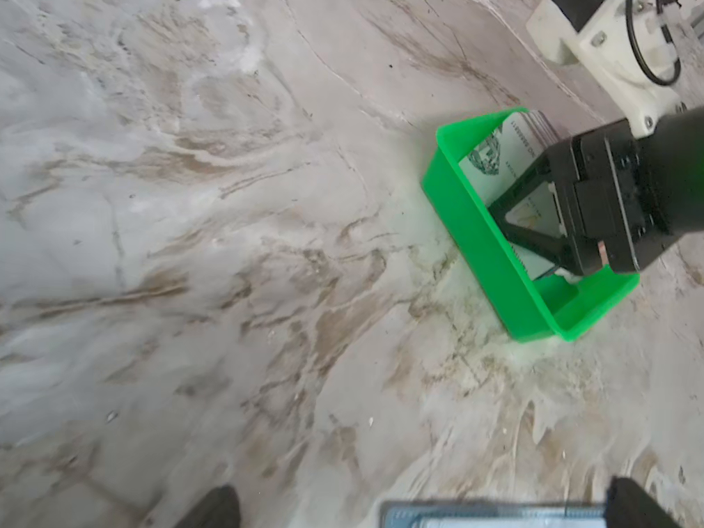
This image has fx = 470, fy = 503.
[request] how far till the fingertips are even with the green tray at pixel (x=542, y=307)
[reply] About 142 mm.
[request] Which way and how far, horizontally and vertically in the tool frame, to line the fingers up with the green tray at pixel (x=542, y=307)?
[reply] 63 mm right, 51 mm down.
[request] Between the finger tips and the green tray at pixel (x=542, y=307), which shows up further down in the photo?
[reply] The finger tips.
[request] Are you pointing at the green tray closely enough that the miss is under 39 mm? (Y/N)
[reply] N.
